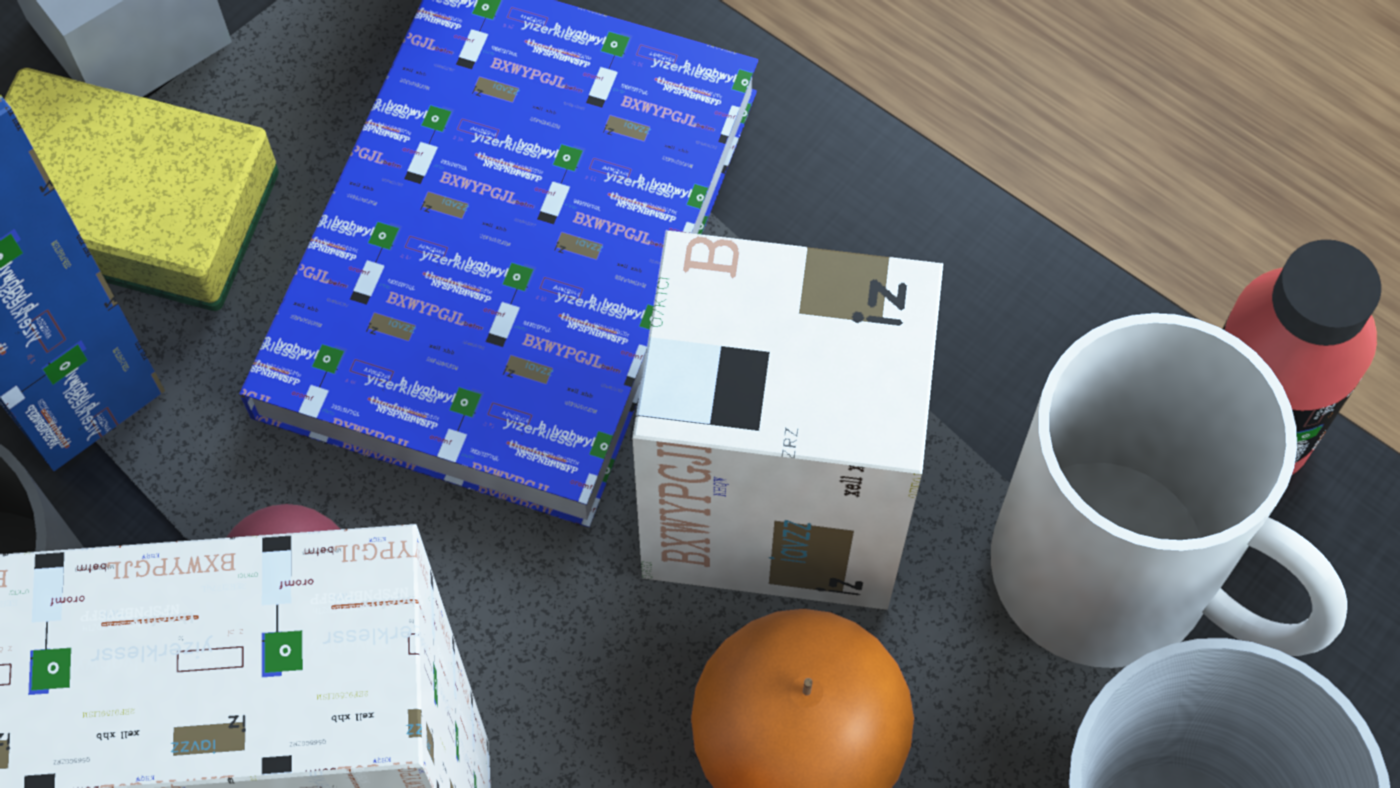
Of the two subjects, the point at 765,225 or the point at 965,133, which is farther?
the point at 965,133

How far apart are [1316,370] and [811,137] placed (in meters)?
0.22

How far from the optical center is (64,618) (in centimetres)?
52.0

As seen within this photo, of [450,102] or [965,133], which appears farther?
[965,133]

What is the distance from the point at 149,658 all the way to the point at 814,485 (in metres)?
0.21

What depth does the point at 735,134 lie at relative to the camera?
0.81 meters

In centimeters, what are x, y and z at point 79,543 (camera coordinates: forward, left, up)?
(72.6, 20.6, -5.0)

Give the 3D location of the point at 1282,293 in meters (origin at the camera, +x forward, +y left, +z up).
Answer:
(0.666, -0.177, 0.031)

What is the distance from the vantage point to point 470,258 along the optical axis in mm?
763

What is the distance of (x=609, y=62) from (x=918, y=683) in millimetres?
251

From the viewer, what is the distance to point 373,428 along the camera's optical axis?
73.7 centimetres

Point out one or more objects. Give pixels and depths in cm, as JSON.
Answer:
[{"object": "book", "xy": [503, 248], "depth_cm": 76.5}, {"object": "sponge", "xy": [149, 183], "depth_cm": 76.7}]

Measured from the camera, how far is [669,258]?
0.65 m

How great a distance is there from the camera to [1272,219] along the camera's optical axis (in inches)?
59.89

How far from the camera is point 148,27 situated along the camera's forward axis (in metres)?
0.79

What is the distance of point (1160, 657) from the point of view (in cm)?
63.8

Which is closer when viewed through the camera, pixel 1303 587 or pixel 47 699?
pixel 47 699

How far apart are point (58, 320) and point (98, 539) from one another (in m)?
0.09
